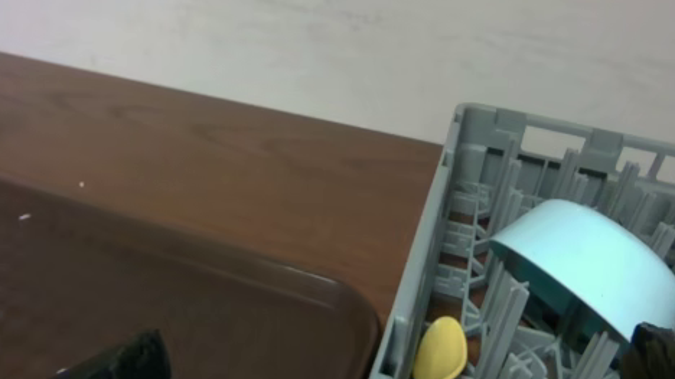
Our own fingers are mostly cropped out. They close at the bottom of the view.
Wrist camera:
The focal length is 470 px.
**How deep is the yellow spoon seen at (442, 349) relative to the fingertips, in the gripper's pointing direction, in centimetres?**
approx. 14.8 cm

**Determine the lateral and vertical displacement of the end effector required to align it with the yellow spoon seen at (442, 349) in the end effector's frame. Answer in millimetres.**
32 mm to the right, then 131 mm down

